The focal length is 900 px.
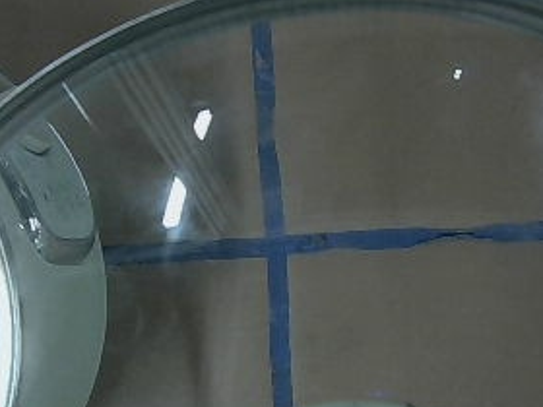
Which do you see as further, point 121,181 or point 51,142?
point 121,181

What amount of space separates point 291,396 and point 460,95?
0.169 metres

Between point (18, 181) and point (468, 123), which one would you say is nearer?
point (18, 181)

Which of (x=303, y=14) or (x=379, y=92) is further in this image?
(x=379, y=92)

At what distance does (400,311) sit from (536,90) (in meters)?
0.125

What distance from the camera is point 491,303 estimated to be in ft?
1.425

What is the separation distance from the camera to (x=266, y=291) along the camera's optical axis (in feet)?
1.452

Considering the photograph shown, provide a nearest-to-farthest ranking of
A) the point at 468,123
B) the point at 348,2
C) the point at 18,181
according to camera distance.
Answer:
the point at 348,2
the point at 18,181
the point at 468,123

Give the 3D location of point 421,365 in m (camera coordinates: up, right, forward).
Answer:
(-0.080, 0.074, 0.438)

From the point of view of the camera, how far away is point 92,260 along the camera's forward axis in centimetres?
39.1

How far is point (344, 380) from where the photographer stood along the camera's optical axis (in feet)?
1.446

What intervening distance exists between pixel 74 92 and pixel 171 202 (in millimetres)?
242

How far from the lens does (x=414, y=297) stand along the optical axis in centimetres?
43.7

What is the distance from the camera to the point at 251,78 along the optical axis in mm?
441

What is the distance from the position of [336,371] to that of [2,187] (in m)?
0.193

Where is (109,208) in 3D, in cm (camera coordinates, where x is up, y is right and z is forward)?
(-0.3, -8.0, 44.7)

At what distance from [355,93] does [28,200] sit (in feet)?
0.569

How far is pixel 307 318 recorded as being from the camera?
0.441 metres

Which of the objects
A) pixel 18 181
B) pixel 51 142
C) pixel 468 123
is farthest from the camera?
pixel 468 123

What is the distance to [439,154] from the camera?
435 mm

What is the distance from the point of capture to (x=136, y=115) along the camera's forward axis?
445 mm

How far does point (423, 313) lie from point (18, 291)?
0.664ft

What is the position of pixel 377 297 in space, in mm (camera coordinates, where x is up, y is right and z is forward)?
(-46, 52, 439)
